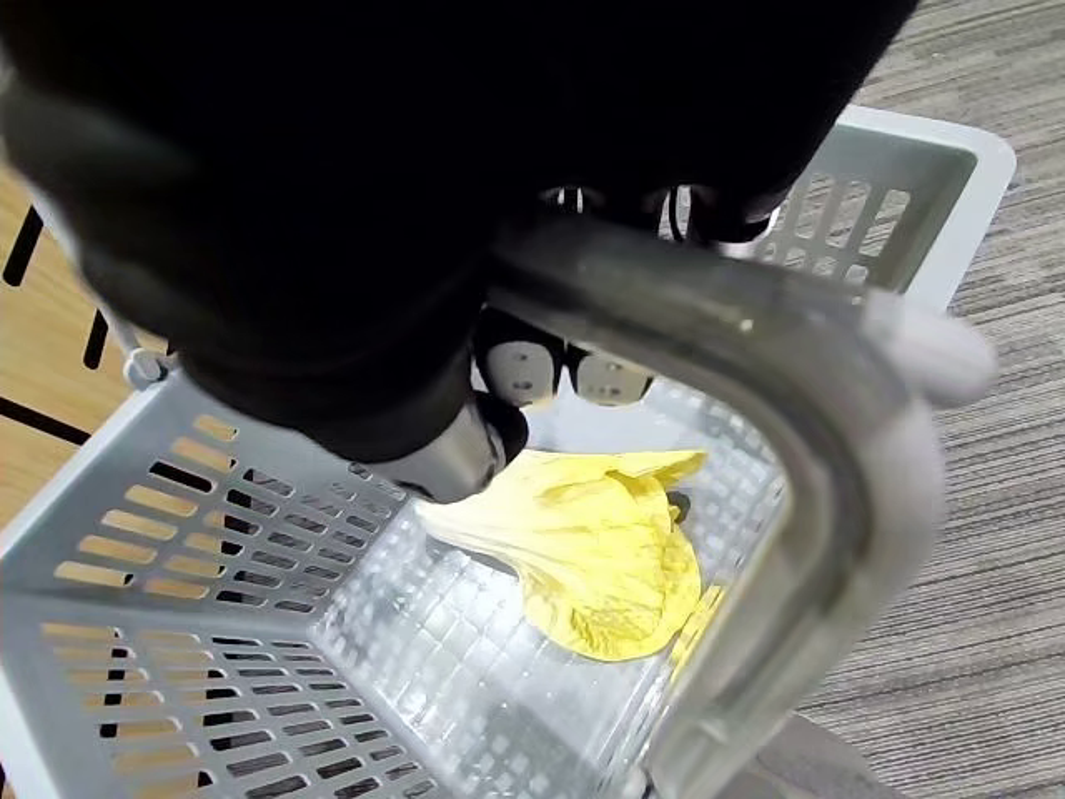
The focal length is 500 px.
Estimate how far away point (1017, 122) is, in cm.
70.2
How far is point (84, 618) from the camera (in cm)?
22.9
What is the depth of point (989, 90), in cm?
72.5
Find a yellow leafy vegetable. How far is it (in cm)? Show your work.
Pixel: (619, 598)
Endpoints: (562, 455), (562, 646)
Span in pixels = 646 - 455 = 191 px
Real span: about 11.2 cm
Depth = focal length * real span / span in pixels = 500 * 11.2 / 191 = 29.3 cm
